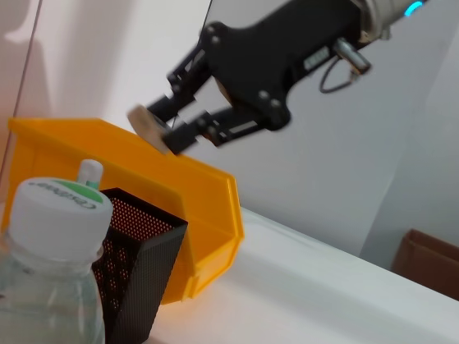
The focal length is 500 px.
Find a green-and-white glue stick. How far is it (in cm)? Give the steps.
Location: (89, 171)
Endpoints: (78, 170), (101, 176)
Apparent size = √((101 - 78)² + (176 - 170)²) = 24 px
Real size ≈ 1.5 cm
Depth = focal length · real size / apparent size = 500 · 1.5 / 24 = 31.2 cm
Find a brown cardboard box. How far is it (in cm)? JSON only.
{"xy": [442, 272], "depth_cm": 248.9}
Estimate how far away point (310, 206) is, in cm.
88.5
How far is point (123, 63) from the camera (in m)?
0.686
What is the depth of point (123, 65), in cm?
68.8
